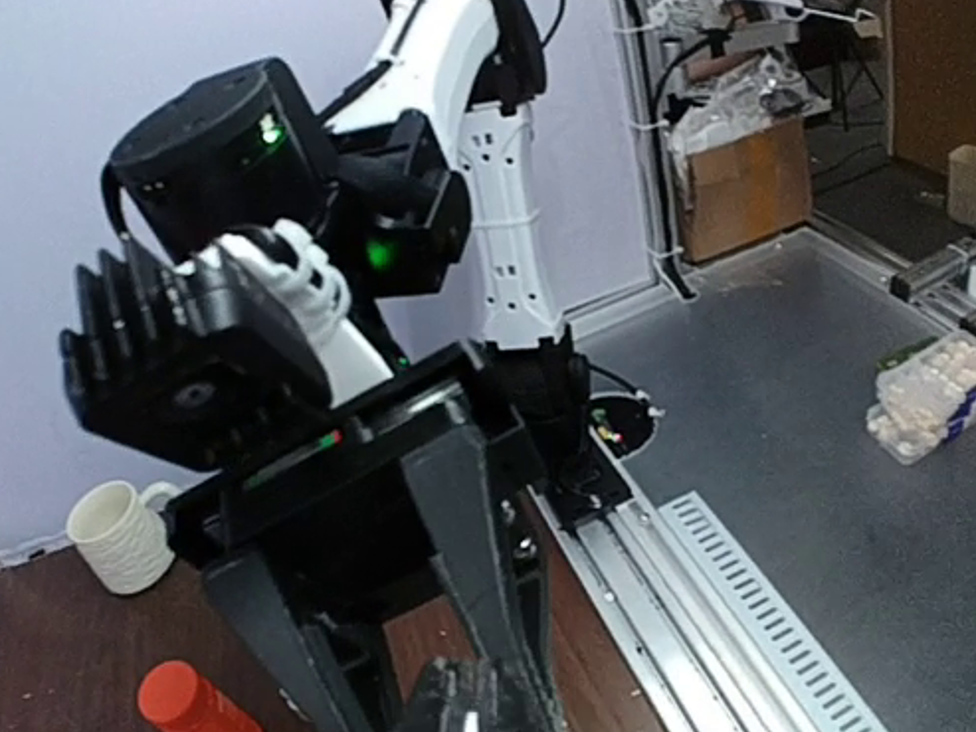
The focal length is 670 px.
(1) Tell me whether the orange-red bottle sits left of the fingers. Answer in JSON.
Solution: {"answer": true}
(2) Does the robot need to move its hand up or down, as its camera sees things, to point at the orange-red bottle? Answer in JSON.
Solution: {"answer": "down"}
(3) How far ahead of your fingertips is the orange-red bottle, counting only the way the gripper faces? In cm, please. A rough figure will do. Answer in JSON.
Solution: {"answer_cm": 19}
